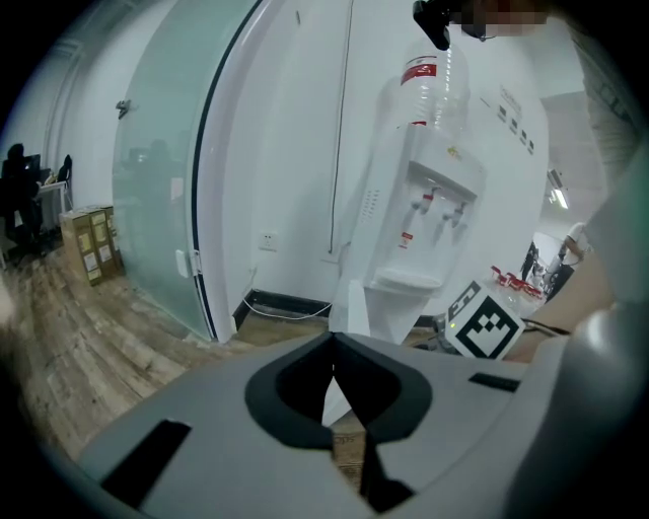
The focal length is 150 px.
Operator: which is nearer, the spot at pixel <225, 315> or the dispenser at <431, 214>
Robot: The dispenser at <431, 214>.
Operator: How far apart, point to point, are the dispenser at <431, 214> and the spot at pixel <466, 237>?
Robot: About 154 mm.
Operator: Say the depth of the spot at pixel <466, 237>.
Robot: About 374 mm.
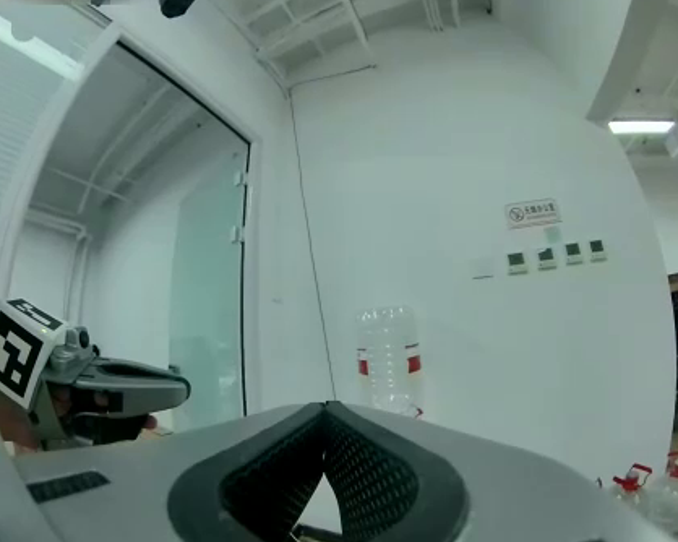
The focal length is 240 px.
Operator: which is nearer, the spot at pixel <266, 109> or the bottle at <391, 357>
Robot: The bottle at <391, 357>.
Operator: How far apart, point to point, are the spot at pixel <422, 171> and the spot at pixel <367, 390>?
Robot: About 1063 mm.
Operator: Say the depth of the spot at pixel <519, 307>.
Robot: About 905 mm.
